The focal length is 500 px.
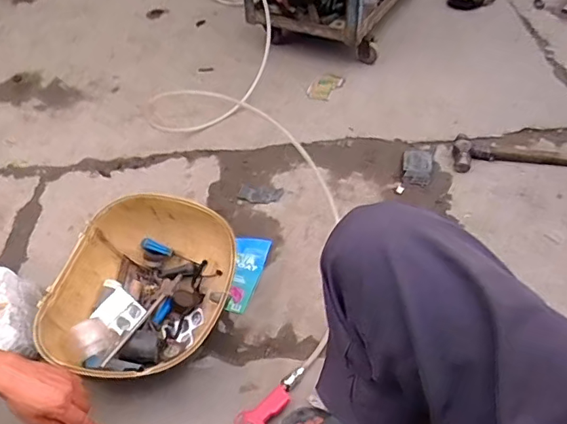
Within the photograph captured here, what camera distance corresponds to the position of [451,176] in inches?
49.31

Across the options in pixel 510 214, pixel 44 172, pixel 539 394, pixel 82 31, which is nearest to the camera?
pixel 539 394

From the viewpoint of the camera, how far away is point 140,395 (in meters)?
0.902

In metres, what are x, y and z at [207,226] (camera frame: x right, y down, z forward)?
(-0.161, 0.031, 1.045)

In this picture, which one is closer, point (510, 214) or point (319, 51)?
point (510, 214)

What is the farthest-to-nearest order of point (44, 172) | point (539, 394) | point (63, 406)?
point (44, 172), point (63, 406), point (539, 394)

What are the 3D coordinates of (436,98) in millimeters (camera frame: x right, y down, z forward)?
(421, -312, 1399)

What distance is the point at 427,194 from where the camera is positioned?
1.244m

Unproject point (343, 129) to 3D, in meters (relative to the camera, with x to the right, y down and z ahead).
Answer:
(0.164, -0.227, 1.396)

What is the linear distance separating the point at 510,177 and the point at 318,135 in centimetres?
50.0

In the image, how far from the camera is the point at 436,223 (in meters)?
0.477

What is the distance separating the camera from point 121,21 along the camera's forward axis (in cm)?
183.6

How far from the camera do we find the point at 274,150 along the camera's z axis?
1371mm

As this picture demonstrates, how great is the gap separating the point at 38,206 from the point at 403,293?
3.671ft

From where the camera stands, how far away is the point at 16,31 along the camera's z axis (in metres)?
1.831

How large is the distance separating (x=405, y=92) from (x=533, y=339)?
3.577 feet

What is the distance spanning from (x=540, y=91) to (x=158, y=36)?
121.2 centimetres

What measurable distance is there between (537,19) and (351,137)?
76.9 cm

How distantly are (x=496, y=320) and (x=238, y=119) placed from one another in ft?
3.508

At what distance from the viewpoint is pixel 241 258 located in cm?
112.1

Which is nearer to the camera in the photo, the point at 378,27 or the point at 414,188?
the point at 414,188

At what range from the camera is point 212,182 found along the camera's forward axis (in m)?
1.285
